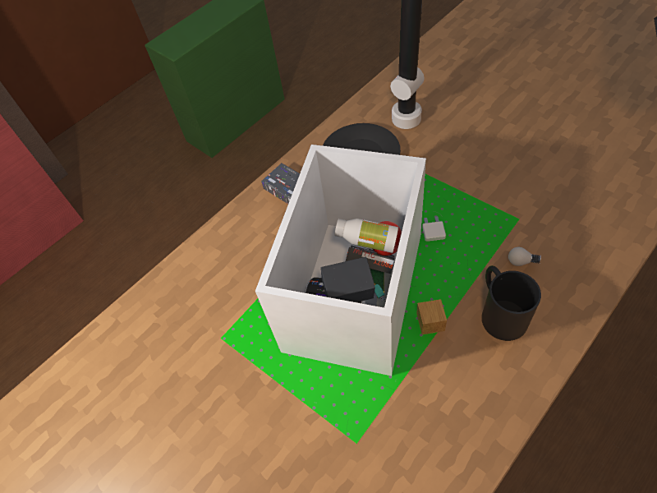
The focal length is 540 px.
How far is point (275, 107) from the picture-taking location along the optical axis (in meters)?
2.621

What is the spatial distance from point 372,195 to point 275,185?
255 millimetres

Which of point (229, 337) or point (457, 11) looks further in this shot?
point (457, 11)

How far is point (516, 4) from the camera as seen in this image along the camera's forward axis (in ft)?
4.862

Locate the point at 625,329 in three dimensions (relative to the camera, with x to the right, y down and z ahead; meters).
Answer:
(0.996, 0.280, 1.811)

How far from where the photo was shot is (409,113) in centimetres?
122.9

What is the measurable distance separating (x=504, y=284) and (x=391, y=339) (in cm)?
25.6

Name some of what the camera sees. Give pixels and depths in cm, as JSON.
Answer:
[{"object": "plug", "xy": [434, 230], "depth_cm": 106.6}, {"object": "box", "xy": [281, 182], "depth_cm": 116.1}, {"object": "bottle", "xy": [367, 233], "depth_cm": 88.7}, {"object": "block", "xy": [431, 316], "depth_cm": 93.1}]

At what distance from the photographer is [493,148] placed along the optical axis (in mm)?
1192

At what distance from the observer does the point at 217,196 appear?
91.75 inches

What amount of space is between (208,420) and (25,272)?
1663 millimetres

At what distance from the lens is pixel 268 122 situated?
2.564 meters

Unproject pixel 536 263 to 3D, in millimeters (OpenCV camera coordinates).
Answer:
(386, 31, 1002)

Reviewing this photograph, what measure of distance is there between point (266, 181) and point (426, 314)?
0.460 metres

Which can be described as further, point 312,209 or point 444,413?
point 312,209

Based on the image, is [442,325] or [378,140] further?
[378,140]

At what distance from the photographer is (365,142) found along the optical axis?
4.051ft

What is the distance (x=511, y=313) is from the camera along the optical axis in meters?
0.857
